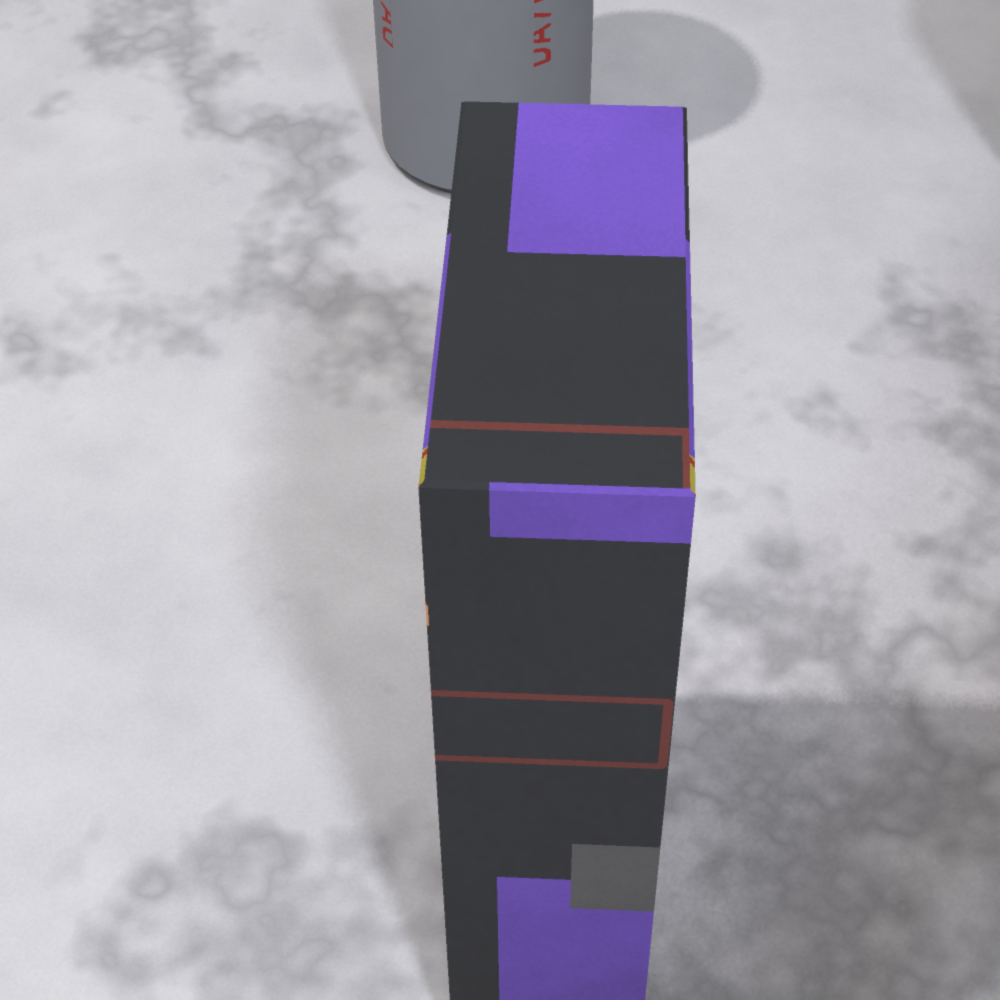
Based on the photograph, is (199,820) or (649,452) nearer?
(649,452)

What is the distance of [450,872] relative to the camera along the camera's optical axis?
341 mm

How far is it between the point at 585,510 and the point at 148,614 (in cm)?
23.2

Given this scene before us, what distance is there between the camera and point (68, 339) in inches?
21.34

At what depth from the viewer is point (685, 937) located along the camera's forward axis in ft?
1.35

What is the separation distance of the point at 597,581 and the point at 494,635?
0.068 feet

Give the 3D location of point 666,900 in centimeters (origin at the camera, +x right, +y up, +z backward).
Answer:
(3.7, -8.9, -41.7)

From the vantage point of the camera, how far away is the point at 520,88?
0.55 metres

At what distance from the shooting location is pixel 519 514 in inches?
10.53

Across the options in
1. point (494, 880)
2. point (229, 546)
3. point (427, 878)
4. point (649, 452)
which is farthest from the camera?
point (229, 546)

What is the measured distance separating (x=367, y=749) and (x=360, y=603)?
0.04 meters

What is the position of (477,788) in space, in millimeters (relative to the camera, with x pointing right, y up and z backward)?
(-4, -49, -320)

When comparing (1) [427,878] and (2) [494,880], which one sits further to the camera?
(1) [427,878]

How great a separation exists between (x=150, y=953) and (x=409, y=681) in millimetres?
91

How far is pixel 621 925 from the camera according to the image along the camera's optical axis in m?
0.35

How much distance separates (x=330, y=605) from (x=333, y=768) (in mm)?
49

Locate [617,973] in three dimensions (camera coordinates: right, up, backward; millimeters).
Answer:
(23, -92, -365)

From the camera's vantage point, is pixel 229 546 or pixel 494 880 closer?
pixel 494 880

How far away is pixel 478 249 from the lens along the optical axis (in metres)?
0.30

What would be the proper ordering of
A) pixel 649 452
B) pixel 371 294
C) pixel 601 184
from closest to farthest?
pixel 649 452, pixel 601 184, pixel 371 294

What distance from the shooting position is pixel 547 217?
303 millimetres

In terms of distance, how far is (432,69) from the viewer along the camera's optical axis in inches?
21.57
